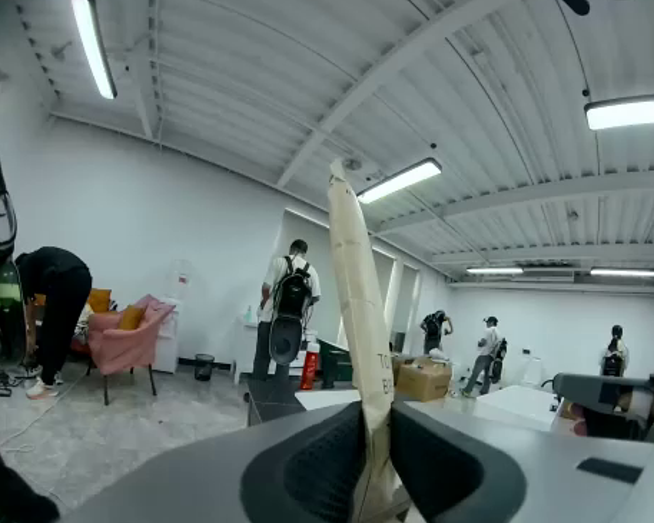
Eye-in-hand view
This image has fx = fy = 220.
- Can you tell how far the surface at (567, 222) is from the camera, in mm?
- 1856 mm.
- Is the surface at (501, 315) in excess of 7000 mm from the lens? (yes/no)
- No.
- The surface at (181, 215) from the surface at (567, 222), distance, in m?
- 5.201 m.
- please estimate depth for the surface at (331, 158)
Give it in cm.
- 262.7 cm.
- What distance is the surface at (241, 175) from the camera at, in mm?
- 3200 mm.
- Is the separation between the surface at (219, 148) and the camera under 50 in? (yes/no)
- No.
